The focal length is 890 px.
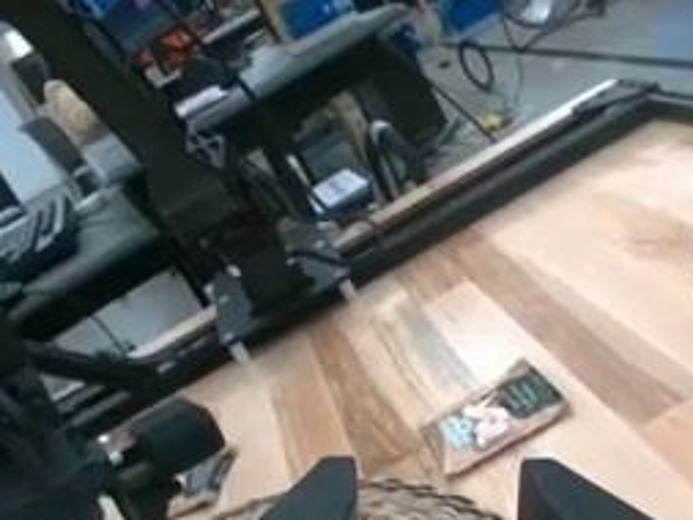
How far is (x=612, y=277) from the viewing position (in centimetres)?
57.4

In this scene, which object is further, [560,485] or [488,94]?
[488,94]

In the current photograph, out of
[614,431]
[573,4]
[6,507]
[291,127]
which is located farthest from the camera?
[573,4]

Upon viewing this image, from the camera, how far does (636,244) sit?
0.595m

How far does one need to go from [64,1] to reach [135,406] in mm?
335

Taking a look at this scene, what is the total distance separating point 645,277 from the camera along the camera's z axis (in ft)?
1.817

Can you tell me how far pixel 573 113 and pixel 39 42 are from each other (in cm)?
48.3

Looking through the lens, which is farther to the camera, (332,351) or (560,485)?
(332,351)

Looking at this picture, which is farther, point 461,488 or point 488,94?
point 488,94

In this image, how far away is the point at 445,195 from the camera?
2.729 feet

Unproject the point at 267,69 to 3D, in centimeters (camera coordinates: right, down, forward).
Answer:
(-10.7, -25.5, 123.8)

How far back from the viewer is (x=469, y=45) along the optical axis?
16.470 ft

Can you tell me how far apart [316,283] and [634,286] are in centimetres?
30.3

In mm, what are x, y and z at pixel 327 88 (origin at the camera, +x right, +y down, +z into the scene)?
(-26, -231, 1244)

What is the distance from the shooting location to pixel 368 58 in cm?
126.3

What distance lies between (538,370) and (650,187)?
0.227 meters

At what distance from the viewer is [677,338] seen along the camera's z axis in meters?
0.478

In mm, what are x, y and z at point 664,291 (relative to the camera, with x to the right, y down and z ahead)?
(189, 19, 529)

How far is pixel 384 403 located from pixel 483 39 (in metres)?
4.893

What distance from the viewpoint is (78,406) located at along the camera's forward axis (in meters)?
0.784

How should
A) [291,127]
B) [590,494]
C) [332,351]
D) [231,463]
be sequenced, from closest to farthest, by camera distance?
[590,494] → [231,463] → [332,351] → [291,127]

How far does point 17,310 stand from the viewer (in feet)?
3.546

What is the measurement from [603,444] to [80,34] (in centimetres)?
44.5
